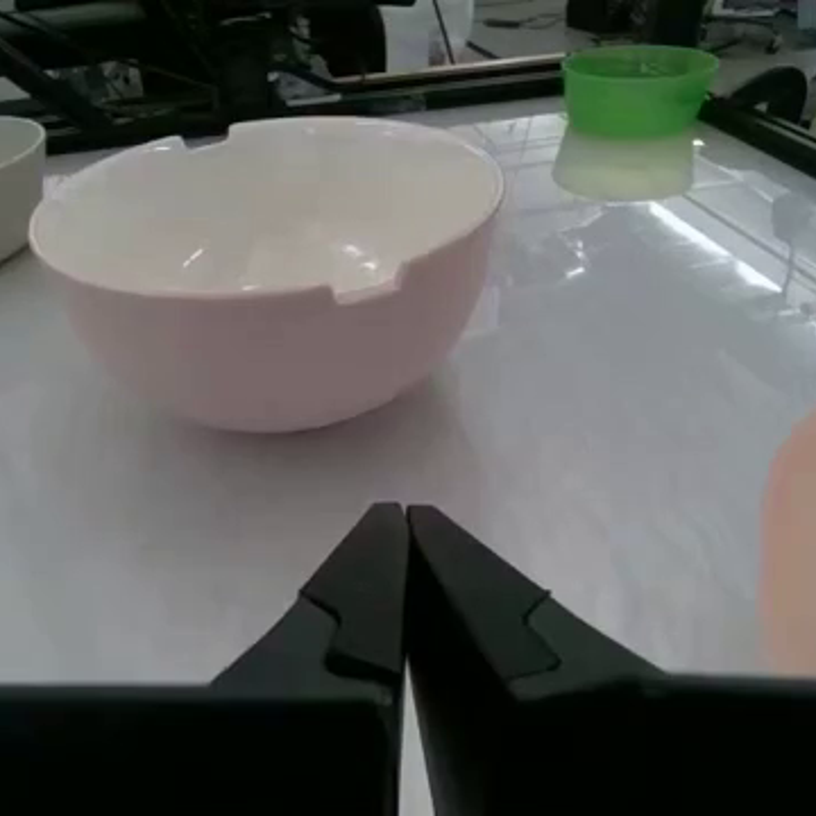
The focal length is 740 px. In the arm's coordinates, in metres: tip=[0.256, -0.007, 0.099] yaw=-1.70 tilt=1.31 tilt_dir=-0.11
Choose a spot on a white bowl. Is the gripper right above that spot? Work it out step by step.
White bowl: pixel (264, 261)
Where the gripper would land: below the picture
Error right in the picture ≈ -0.047 m
Error up in the picture ≈ 0.278 m
Picture right, in the arm's axes = (cos(yaw), sin(yaw)) = (cos(-1.70), sin(-1.70)) = (-0.129, -0.992)
Picture up, in the arm's axes = (-sin(yaw), cos(yaw)) = (0.992, -0.129)
Move = error right × picture right + error up × picture up = -0.047 × (-0.129, -0.992) + 0.278 × (0.992, -0.129) = (0.282, 0.011) m
Target = tip + move = (0.256, -0.007) + (0.282, 0.011) = (0.538, 0.004) m
Length of the move = √(0.282² + 0.011²) = 0.282 m
Lined up (within 0.02 m)? 0.282 ≥ 0.02, so no
